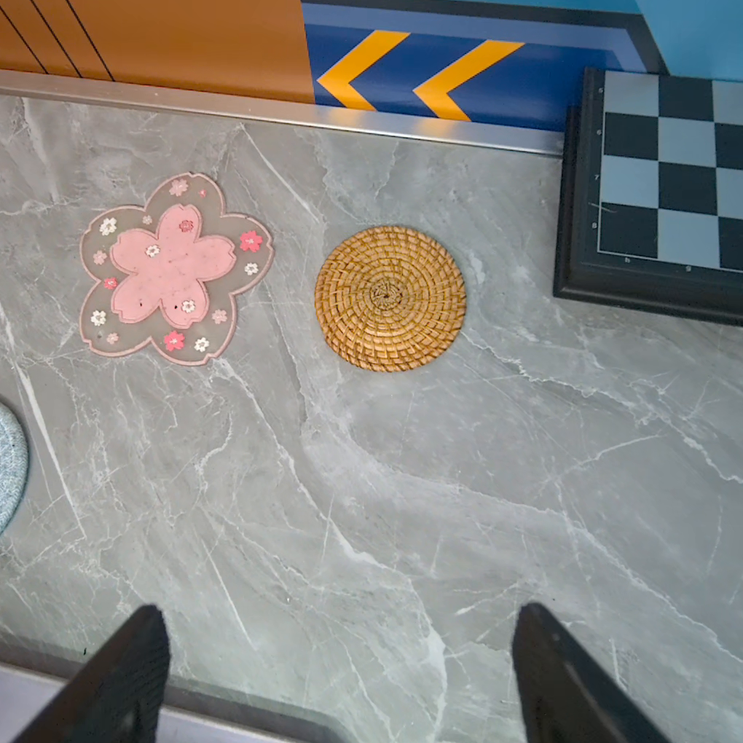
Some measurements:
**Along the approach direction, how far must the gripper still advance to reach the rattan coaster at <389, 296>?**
267 mm.

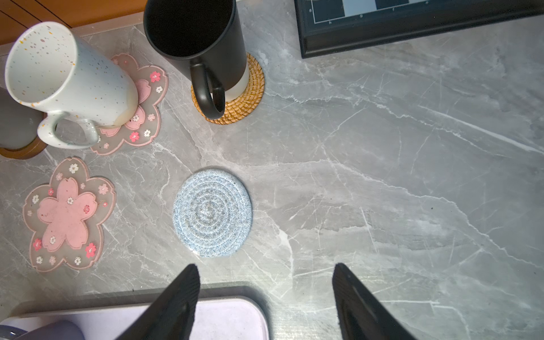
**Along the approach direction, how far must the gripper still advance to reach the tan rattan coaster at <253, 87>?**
219 mm.

